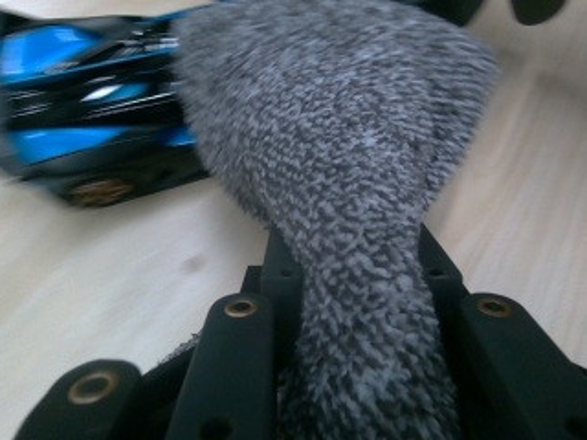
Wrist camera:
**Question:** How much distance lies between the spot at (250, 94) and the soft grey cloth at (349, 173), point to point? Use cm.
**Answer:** 3.5

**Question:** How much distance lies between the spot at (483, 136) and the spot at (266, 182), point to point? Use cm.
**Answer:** 13.8

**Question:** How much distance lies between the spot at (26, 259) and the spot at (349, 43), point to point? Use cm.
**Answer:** 12.8

